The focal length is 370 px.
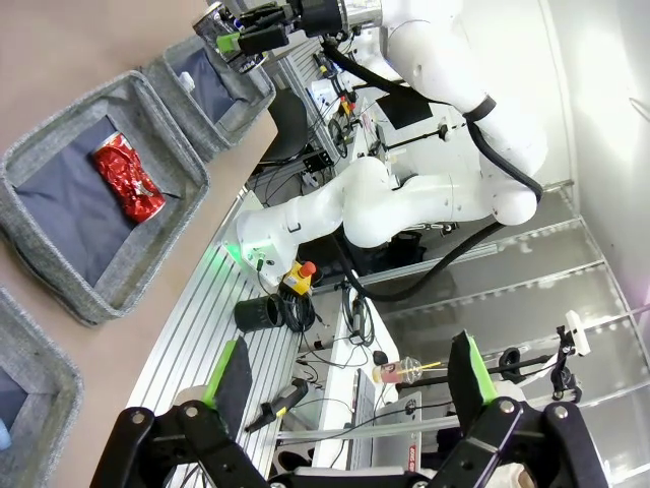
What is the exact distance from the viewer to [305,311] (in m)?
1.100

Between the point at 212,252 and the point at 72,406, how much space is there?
601mm

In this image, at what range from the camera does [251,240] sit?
911 mm

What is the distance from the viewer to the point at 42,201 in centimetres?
33.6

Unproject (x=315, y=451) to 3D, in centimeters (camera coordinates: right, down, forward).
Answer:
(-3.5, 49.8, 81.2)

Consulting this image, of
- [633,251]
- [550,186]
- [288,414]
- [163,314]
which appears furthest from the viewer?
[550,186]

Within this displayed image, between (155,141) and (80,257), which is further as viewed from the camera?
(155,141)

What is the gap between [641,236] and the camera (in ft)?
6.400

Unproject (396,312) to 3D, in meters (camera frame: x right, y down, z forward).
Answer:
(0.613, 0.574, 3.289)

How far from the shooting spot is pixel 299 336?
1100 mm

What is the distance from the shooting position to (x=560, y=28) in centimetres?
225.1

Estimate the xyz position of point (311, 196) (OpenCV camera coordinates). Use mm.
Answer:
(-44, -127, 878)

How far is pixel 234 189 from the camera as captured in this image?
2.408ft

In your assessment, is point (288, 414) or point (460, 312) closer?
point (288, 414)

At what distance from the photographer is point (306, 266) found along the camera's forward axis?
104.3 centimetres

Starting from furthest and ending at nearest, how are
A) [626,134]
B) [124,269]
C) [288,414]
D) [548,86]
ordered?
[548,86]
[626,134]
[288,414]
[124,269]

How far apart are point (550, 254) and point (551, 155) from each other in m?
1.072

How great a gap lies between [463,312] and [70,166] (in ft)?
9.903

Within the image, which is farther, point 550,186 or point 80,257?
point 550,186

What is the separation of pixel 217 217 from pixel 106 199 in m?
0.251

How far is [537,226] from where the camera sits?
317.3cm

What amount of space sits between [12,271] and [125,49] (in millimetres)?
421

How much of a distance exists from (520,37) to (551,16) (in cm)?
37.5
